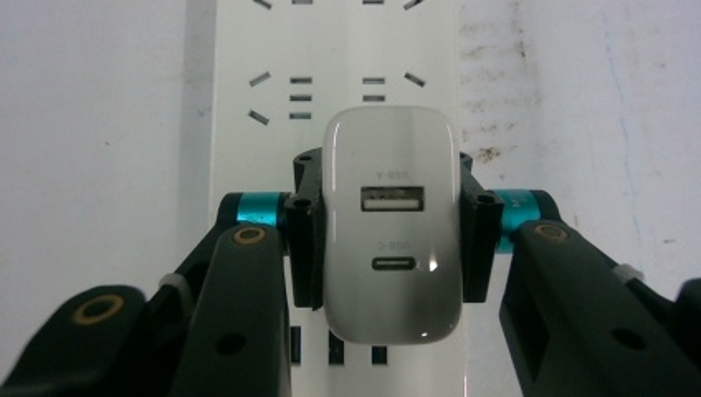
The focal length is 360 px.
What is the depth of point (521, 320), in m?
0.073
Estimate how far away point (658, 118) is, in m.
0.154
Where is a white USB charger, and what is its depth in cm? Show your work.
Pixel: (391, 248)
Edges: (392, 106), (392, 344)
Span in the image = 344 - 106 = 238 px
Actual span: about 6.0 cm
Depth = focal length * actual span / span in the image = 360 * 6.0 / 238 = 9.1 cm
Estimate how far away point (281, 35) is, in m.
0.126
